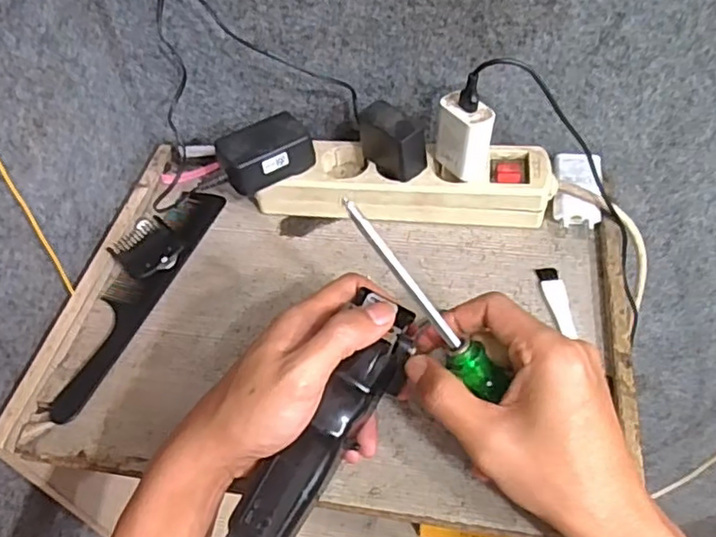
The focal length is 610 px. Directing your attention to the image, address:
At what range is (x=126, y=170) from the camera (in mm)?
533

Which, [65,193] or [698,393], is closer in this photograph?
[65,193]

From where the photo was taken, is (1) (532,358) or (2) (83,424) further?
(2) (83,424)

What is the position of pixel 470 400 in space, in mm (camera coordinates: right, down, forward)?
(57, 67, 311)

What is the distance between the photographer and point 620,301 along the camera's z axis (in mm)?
419

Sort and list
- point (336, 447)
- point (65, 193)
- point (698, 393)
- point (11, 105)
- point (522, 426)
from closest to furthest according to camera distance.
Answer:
point (522, 426), point (336, 447), point (11, 105), point (65, 193), point (698, 393)

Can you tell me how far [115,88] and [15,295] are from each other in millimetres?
192

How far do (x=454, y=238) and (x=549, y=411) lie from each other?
0.686 feet

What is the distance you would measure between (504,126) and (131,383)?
1.128 ft

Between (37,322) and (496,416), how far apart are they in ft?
1.077

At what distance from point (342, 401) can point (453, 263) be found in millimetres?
161

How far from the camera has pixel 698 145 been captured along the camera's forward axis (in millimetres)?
479

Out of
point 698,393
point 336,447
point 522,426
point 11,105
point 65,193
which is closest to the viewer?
point 522,426

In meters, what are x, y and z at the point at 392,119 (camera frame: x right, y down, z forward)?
(0.025, -0.109, 0.451)

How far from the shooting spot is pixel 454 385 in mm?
316

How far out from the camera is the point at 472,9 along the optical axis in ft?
1.400

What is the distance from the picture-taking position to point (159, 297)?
46.6 cm

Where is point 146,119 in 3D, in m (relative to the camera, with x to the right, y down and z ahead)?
(-0.188, -0.132, 0.547)

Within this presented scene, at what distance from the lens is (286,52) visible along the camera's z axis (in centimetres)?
47.3

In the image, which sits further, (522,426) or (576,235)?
(576,235)

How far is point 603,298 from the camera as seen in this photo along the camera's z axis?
433 mm

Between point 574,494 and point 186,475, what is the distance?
0.643 ft

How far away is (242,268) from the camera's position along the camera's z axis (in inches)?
18.80
